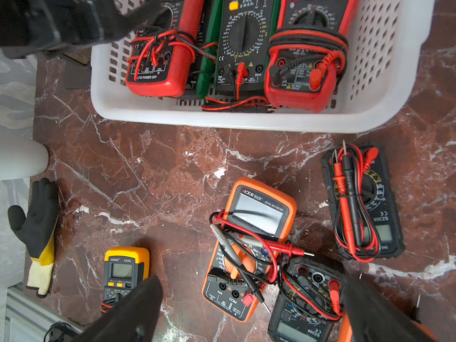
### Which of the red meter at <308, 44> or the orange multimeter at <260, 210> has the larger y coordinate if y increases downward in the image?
The orange multimeter

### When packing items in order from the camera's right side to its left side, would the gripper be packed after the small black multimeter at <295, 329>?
Yes

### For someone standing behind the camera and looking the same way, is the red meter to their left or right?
Right

